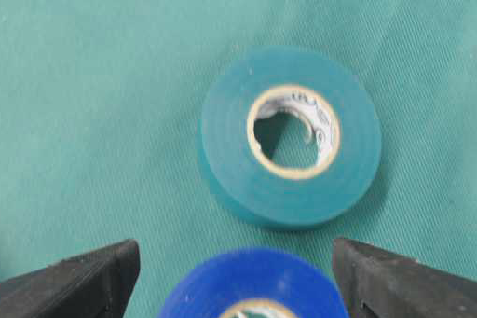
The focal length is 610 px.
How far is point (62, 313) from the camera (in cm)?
10.7
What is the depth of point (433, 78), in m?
0.270
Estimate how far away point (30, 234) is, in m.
0.223
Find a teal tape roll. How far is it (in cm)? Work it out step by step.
Position in the image: (300, 83)
Edge pixels: (290, 48), (290, 228)
Apparent span = 228 - 48 = 180 px
True span ~ 7.3 cm
Depth = focal length * true span / apparent span = 610 * 7.3 / 180 = 24.7 cm
